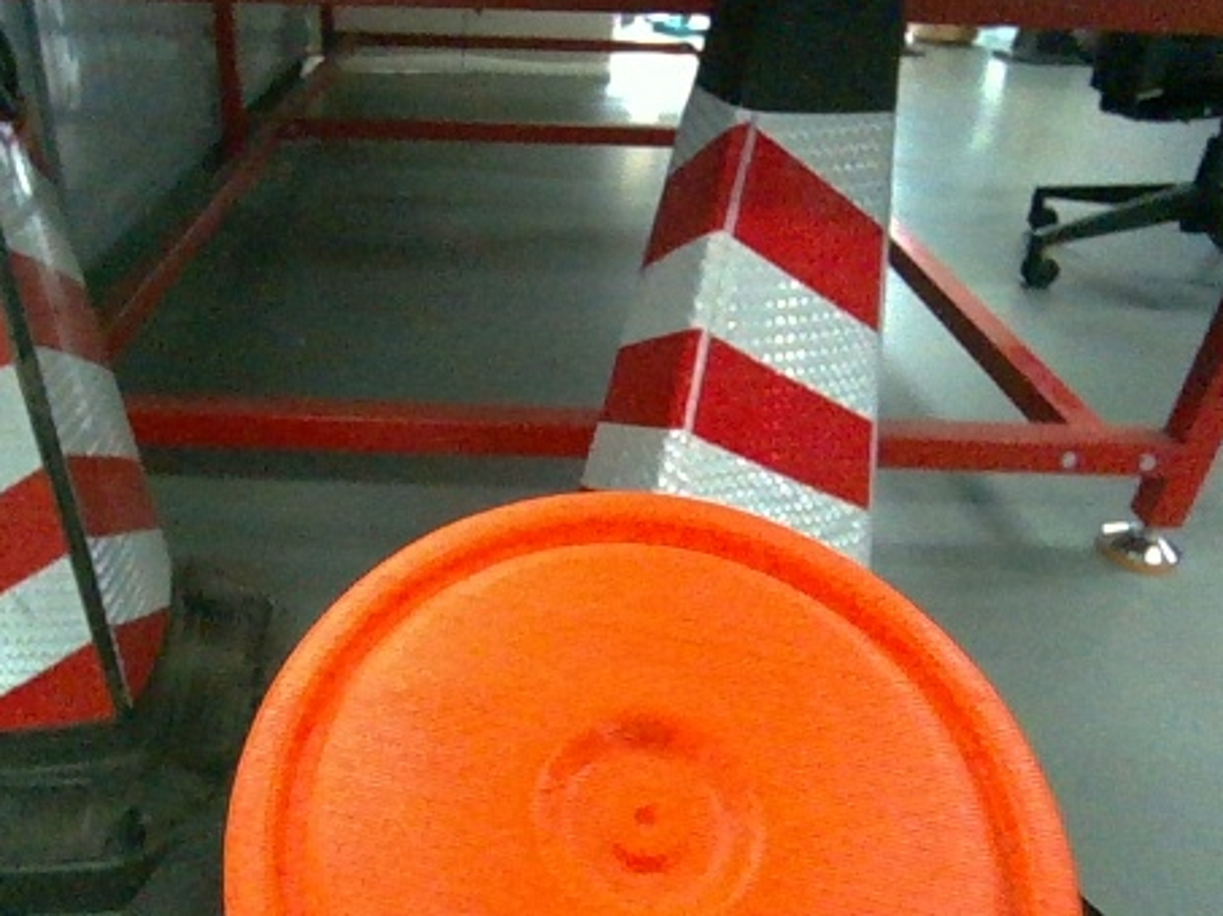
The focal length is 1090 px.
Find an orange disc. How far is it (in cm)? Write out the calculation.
Location: (635, 822)
Endpoints: (233, 813), (1056, 813)
Span in pixels = 1056 - 233 = 823 px
Real span: about 4.9 cm
Depth = focal length * real span / span in pixels = 1090 * 4.9 / 823 = 6.5 cm
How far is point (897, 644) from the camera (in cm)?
6.7
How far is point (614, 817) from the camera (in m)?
0.064
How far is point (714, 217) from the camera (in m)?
0.682
